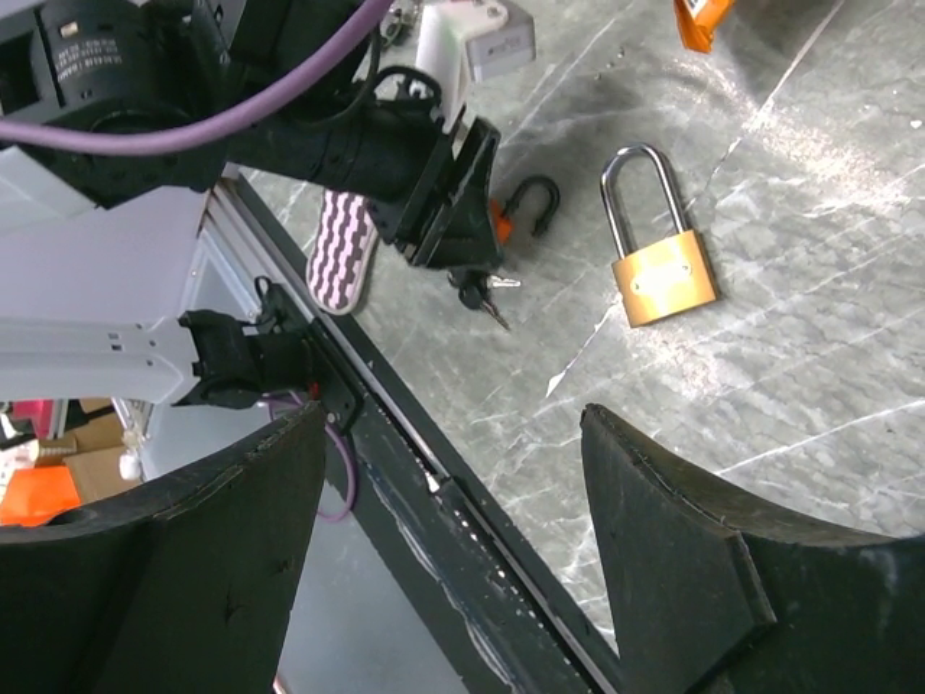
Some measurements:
Which direction, right or left, would the brass padlock travel in this view if relocated farther from the gripper on the same side?
(A) right
(B) left
Answer: A
Gripper's leading side when heading for the brass padlock, camera view: left or right?
(A) left
(B) right
Answer: B
Suppose the image is mirrored across its horizontal midline. Is the silver shackle then right or left of centre?
(A) right
(B) left
Answer: A
If only the left half of the picture were blacked out, would the silver shackle be mostly blacked out too?
(A) yes
(B) no
Answer: B
